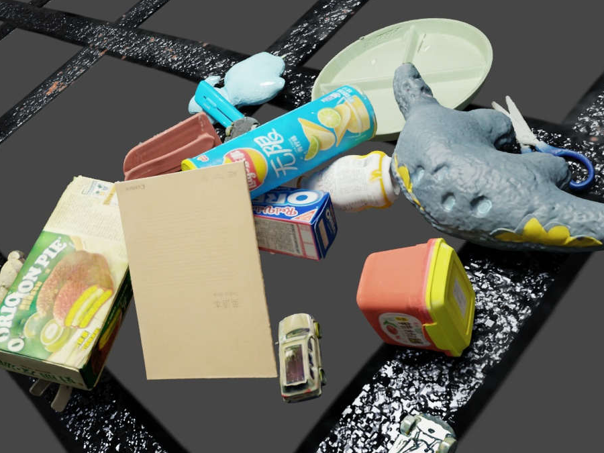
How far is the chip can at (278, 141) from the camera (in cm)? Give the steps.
Opposite edges: (182, 170), (356, 88)
Actual size across the view: about 20.9 cm
Size in pixels = sqrt((356 - 182)^2 + (170 - 88)^2) = 192 px
Focal length: about 620 px
Distance = focal length * actual size / size in pixels = 620 * 20.9 / 192 = 67.5 cm
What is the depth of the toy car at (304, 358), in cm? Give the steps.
Opposite edges: (295, 313), (304, 400)
Actual size across the view: about 8.2 cm
Size in pixels = sqrt((304 - 295)^2 + (400 - 313)^2) = 87 px
Distance = focal length * actual size / size in pixels = 620 * 8.2 / 87 = 58.4 cm
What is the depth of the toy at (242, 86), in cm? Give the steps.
Opposite edges: (189, 112), (285, 65)
Actual size across the view: about 16.0 cm
Size in pixels = sqrt((285 - 189)^2 + (112 - 65)^2) = 107 px
Distance = focal length * actual size / size in pixels = 620 * 16.0 / 107 = 92.7 cm
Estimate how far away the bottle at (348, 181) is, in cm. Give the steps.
Opposite edges: (298, 185), (390, 170)
Actual size across the view: about 10.3 cm
Size in pixels = sqrt((390 - 298)^2 + (185 - 170)^2) = 93 px
Distance = focal length * actual size / size in pixels = 620 * 10.3 / 93 = 68.7 cm
